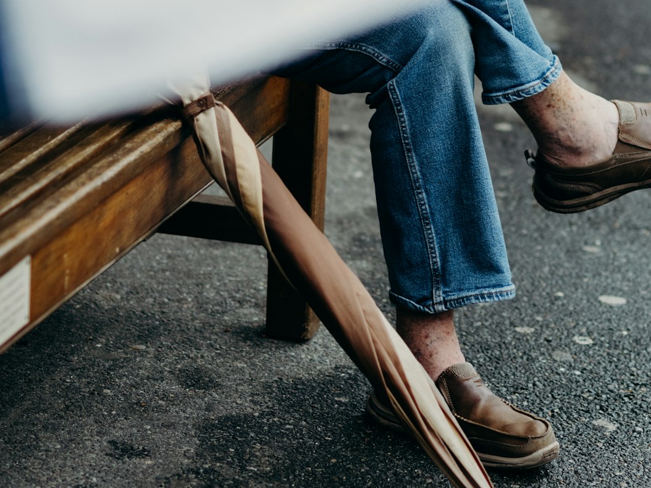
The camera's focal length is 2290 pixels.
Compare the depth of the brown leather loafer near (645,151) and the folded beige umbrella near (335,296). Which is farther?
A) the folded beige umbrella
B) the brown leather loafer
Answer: B
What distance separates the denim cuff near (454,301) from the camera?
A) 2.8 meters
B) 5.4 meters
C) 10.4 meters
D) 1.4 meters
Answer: A
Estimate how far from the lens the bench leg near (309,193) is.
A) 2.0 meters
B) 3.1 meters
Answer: B
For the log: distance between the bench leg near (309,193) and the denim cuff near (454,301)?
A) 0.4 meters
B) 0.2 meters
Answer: A
